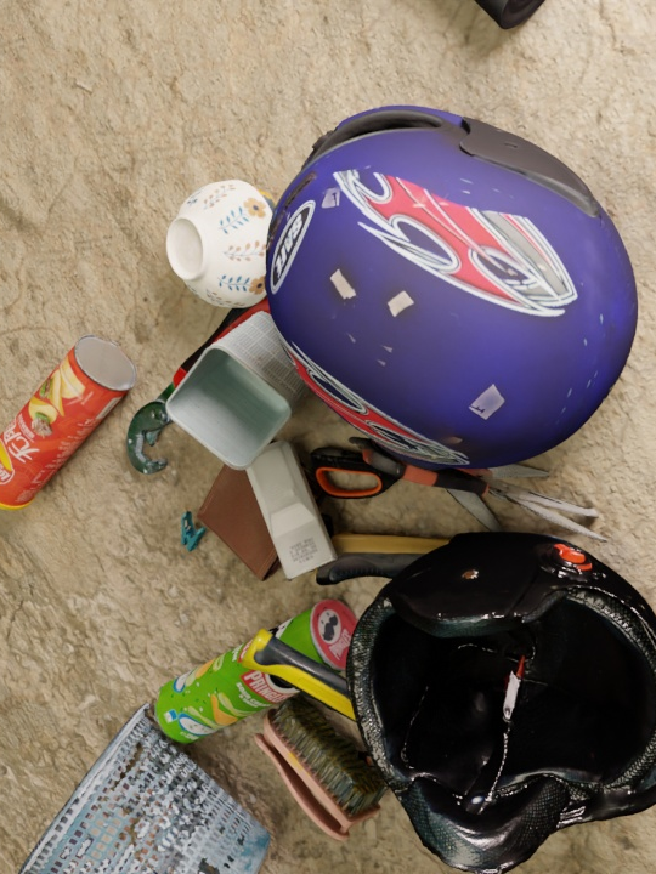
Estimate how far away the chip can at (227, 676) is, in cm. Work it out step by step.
Opposite edges: (156, 722), (356, 617)
True size across the view ≈ 22.3 cm
Apparent size = √((356 - 156)² + (722 - 617)²) = 226 px
Focal length ≈ 1110 px
Distance from the camera = focal length · true size / apparent size = 1110 · 22.3 / 226 = 109.5 cm
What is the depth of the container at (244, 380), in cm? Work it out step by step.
Opposite edges: (271, 316), (181, 428)
True size across the view ≈ 12.7 cm
Apparent size = √((271 - 181)² + (428 - 316)²) = 144 px
Distance from the camera = focal length · true size / apparent size = 1110 · 12.7 / 144 = 97.9 cm
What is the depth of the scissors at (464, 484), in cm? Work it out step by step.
Opposite edges: (352, 442), (597, 517)
True size across the view ≈ 20.8 cm
Apparent size = √((597 - 352)² + (517 - 442)²) = 256 px
Distance from the camera = focal length · true size / apparent size = 1110 · 20.8 / 256 = 90.2 cm
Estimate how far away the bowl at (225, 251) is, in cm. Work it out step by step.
Opposite edges: (227, 179), (227, 308)
True size across the view ≈ 11.4 cm
Apparent size = 308 - 179 = 129 px
Distance from the camera = focal length · true size / apparent size = 1110 · 11.4 / 129 = 98.1 cm
